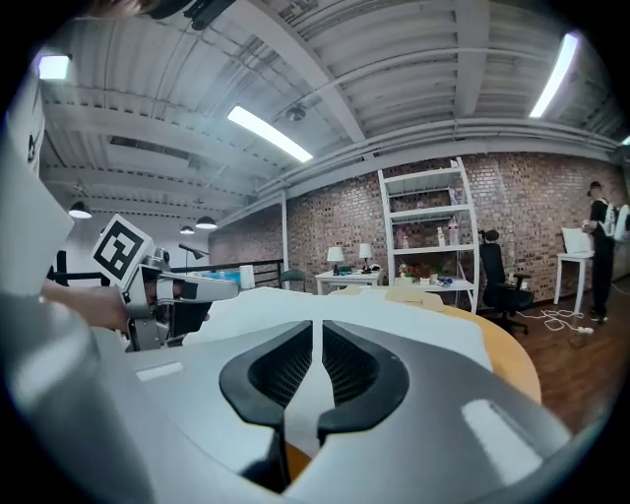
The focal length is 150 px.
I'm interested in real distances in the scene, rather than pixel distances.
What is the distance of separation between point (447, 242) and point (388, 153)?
171.1 cm

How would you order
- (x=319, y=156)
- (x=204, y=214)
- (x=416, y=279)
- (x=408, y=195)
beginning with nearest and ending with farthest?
(x=416, y=279), (x=408, y=195), (x=319, y=156), (x=204, y=214)

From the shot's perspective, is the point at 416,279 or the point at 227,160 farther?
the point at 227,160

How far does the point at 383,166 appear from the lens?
2.171 metres

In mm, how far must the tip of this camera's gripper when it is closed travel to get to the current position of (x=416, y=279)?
2004

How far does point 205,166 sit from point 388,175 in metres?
3.512

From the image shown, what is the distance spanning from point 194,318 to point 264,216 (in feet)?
13.049

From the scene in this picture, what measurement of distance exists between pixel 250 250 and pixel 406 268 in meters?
3.955

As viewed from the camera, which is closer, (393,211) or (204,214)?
(393,211)

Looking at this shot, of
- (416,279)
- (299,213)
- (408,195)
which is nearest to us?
(416,279)

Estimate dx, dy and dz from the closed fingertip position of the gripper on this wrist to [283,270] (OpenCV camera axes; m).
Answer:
(-0.772, 0.453, 3.192)

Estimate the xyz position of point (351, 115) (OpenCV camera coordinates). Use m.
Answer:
(0.411, -1.573, 1.390)

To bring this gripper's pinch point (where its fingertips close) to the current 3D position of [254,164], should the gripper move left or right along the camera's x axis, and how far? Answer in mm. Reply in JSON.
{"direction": "left", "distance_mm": 1243}

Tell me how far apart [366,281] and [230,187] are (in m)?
4.022

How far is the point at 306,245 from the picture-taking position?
3.013m

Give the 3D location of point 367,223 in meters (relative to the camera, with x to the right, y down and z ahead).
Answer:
(0.829, -0.396, 2.349)

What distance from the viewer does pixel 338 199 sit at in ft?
8.659

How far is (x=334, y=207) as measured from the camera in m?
2.685

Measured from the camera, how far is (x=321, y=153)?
2.593 meters

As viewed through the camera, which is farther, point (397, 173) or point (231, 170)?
point (231, 170)

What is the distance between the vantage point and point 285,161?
2.836 m

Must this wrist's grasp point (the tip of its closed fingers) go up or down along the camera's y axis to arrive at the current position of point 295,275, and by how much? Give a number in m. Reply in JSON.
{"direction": "down", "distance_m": 0.407}

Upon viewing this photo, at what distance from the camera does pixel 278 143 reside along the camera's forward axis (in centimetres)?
151.3

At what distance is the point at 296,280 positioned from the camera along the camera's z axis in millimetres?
2452

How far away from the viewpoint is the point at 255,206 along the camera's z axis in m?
3.989

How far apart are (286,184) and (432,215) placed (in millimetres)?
2850

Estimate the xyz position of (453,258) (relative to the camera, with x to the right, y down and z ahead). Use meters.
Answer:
(1.868, 0.143, 1.612)
